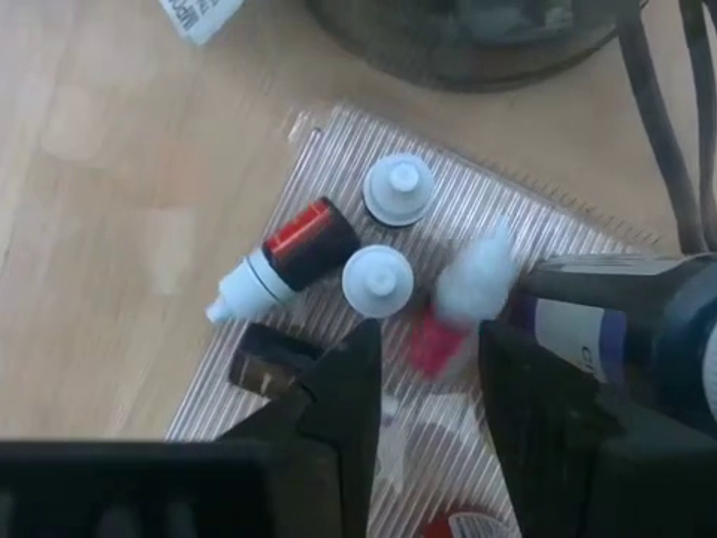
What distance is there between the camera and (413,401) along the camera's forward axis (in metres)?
0.155

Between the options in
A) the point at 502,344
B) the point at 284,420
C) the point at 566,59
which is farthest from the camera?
the point at 566,59

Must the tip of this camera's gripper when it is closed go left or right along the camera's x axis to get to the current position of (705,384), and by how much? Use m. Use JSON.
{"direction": "right", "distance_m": 0.032}

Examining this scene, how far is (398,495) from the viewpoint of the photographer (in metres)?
0.156

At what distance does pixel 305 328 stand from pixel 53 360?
8.2 centimetres

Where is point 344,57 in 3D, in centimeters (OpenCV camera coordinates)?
(-0.4, -6.7, 15.2)

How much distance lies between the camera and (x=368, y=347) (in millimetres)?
92

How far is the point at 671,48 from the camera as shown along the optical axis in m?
0.151

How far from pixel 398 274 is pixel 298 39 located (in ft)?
0.286

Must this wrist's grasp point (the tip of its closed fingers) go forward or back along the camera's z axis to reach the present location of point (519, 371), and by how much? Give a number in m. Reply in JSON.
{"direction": "back", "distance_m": 0.028}

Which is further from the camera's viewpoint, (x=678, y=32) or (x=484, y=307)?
(x=678, y=32)

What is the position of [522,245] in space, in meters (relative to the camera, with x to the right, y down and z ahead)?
(0.052, -0.007, 0.153)

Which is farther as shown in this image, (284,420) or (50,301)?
(50,301)

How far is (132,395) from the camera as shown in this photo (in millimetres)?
156

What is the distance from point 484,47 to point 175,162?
101 mm

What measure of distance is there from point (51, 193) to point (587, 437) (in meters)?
0.164

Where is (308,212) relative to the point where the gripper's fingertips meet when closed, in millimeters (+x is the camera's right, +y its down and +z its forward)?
(-27, -34, 24)

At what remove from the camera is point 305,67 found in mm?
153

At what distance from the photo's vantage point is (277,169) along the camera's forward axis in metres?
0.154

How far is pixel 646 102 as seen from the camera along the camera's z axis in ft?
0.496

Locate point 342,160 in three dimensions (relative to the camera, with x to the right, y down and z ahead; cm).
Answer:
(-0.5, -3.4, 15.3)

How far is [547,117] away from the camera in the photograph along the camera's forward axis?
152mm

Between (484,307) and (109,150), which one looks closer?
(484,307)

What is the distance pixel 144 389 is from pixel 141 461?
133mm

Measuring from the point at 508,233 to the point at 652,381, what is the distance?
0.285 ft

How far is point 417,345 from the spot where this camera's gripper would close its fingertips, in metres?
0.041

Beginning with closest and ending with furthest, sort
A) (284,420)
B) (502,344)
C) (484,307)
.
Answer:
(284,420)
(502,344)
(484,307)
